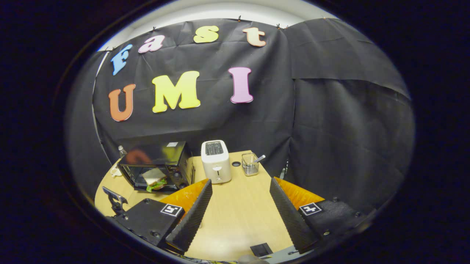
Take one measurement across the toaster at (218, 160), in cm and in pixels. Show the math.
Actual size ≈ 11.7 cm
Edge pixels: (202, 164), (229, 159)
Size in the image = sqrt((229 - 202)^2 + (164 - 159)^2) = 27 px
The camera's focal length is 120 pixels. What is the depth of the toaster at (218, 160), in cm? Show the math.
Depth = focal length * actual size / size in the image = 120 * 11.7 / 27 = 52.0 cm
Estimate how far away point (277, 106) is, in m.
0.896
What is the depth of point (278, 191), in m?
0.103
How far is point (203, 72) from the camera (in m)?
0.698
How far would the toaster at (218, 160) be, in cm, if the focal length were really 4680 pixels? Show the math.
Depth = focal length * actual size / size in the image = 4680 * 11.7 / 27 = 2028.0 cm
